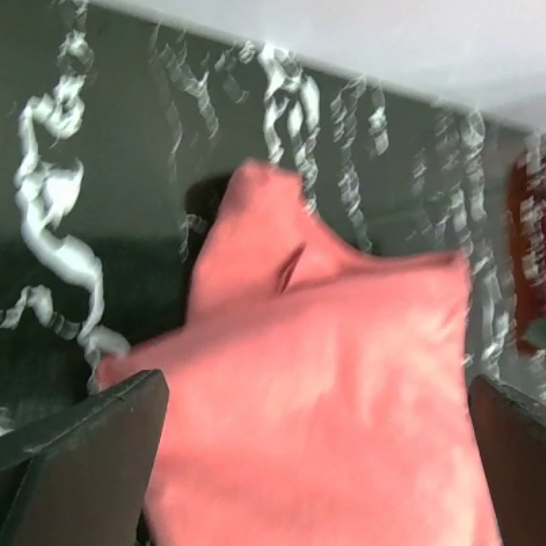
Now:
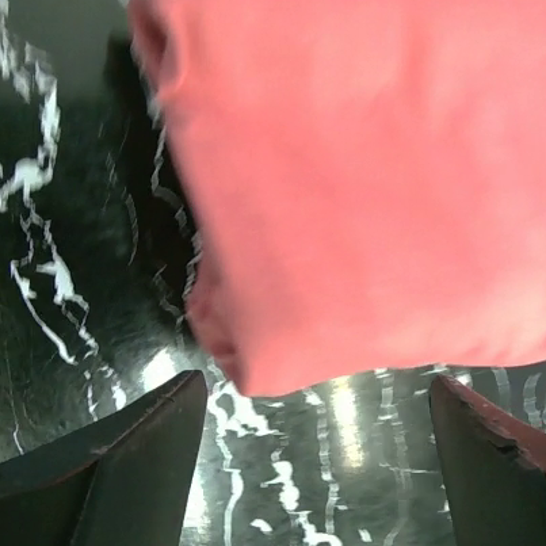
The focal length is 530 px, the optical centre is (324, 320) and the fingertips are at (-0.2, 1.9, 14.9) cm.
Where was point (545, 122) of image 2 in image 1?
[444, 382]
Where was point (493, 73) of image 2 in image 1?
[406, 355]
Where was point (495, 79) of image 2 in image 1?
[407, 359]
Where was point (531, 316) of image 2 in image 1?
out of view
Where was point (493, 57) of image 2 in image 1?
[405, 341]
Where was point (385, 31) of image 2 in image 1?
[324, 349]
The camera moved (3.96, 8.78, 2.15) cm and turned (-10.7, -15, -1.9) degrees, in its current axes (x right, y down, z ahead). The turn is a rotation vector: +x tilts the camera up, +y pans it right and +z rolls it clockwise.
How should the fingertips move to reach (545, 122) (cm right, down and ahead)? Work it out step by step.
In image 1: (444, 382)
Lens distortion: small
With the camera's turn undone = (444, 382) rotated by (10.7, 15, 1.9) degrees = (601, 290)
Disparity in y = 290 - 122 = 168 px
Pixels from centre = 290 - 320 = -30 px
Depth = (focal length × move down - pixels from centre × move ahead) / disparity = (530 × 8.78 - (-30) × 2.15) / 168 = (4653.4 - (-64.5)) / 168 = 4717.9 / 168 = 28.1 cm
Right of the camera ≈ 11.8 cm
Down from the camera ≈ -10.6 cm
From the fingertips = (right, down, depth) - fingertips = (11.8, -10.6, 28.1) - (-0.2, 1.9, 14.9) = (12.0, -12.5, 13.2) cm
Would the fingertips close on that exact spot? no
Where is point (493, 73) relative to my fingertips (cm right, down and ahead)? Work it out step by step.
In image 1: (406, 355)
Lens distortion: small
With the camera's turn undone = (406, 355) rotated by (10.7, 15, 1.9) degrees = (559, 259)
Disparity in y = 259 - 73 = 186 px
Pixels from centre = 259 - 320 = -61 px
Depth = (focal length × move down - pixels from centre × move ahead) / disparity = (530 × 8.78 - (-61) × 2.15) / 186 = (4653.4 - (-131.15)) / 186 = 4784.55 / 186 = 25.7 cm
Right of the camera ≈ 8.3 cm
Down from the camera ≈ -12.1 cm
From the fingertips = (right, down, depth) - fingertips = (8.3, -12.1, 25.7) - (-0.2, 1.9, 14.9) = (8.5, -14.0, 10.8) cm
Would the fingertips close on that exact spot? no
